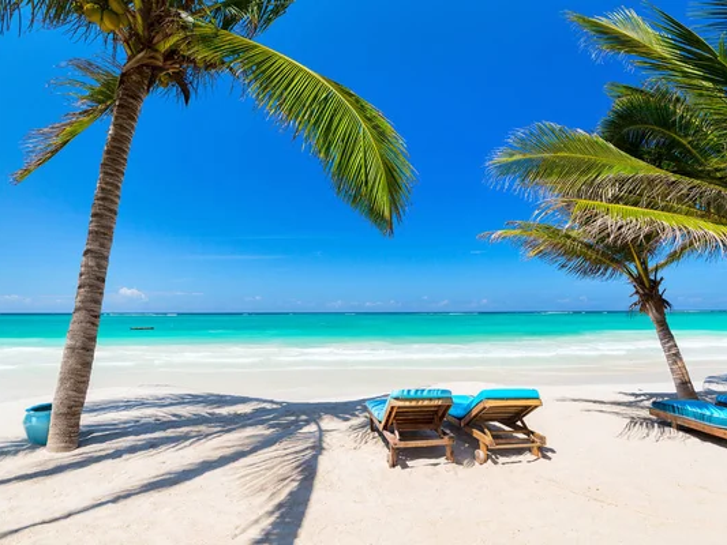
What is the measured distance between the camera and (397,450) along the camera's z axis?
14.6ft

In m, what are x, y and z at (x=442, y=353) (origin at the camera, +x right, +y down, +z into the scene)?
(4.13, 4.21, 19.86)

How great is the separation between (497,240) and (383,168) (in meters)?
3.64

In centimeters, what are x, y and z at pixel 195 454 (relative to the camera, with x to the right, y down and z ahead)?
(-188, 205, 438)

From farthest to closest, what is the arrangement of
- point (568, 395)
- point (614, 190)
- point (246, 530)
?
point (568, 395)
point (614, 190)
point (246, 530)

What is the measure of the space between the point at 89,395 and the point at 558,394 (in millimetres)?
9208

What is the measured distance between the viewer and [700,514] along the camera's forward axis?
3.15 metres

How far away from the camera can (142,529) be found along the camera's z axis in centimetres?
295

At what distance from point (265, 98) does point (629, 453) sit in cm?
554

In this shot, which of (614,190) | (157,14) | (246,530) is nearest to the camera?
(246,530)

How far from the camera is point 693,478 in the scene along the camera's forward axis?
3.80m

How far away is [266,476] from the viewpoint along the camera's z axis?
3827mm

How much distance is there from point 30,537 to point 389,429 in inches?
129

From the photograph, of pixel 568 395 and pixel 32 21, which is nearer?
pixel 32 21

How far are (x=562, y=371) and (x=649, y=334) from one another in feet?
75.5

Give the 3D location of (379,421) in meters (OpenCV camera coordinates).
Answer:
(0.21, 1.84, 4.73)

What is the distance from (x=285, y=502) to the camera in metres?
3.37

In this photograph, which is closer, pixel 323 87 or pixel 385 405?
pixel 323 87

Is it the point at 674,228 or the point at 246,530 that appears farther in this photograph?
the point at 674,228

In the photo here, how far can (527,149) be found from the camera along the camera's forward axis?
5154 millimetres

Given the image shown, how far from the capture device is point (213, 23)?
12.3ft

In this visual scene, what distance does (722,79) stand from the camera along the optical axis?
12.5ft

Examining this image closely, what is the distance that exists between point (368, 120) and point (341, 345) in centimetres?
2176
